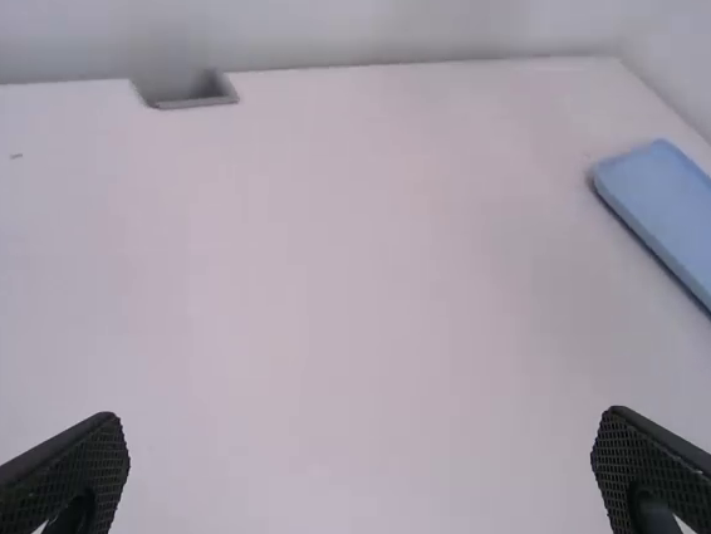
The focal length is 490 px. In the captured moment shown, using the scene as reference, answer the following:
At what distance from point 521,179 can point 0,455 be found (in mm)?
421

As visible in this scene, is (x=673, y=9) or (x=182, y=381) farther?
(x=673, y=9)

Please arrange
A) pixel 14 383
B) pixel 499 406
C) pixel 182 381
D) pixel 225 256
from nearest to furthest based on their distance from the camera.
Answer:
pixel 14 383
pixel 182 381
pixel 225 256
pixel 499 406

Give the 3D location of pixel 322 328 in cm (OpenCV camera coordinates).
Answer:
(-1.8, 3.3, 26.6)

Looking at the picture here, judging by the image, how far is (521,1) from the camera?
52.0 cm

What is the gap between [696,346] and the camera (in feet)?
1.393

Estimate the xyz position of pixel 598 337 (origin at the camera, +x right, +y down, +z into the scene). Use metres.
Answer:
(0.184, 0.053, 0.370)

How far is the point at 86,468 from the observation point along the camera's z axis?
82 mm

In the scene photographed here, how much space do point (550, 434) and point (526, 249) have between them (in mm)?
152

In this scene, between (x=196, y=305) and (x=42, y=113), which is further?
(x=42, y=113)

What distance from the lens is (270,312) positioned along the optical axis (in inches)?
10.16

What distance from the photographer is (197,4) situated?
0.317m

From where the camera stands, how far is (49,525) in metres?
0.081

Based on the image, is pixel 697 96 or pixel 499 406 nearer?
pixel 499 406

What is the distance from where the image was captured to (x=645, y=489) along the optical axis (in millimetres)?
79

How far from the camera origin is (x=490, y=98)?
0.520 metres

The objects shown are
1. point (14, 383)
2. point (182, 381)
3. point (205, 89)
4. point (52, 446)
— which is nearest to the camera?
point (52, 446)

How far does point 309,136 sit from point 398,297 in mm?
137

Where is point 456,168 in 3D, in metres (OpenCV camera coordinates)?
(0.086, -0.083, 0.414)

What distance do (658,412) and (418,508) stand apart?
223 mm

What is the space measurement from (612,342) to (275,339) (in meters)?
0.269

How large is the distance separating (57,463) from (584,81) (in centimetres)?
78.3

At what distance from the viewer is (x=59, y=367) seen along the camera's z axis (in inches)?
7.89
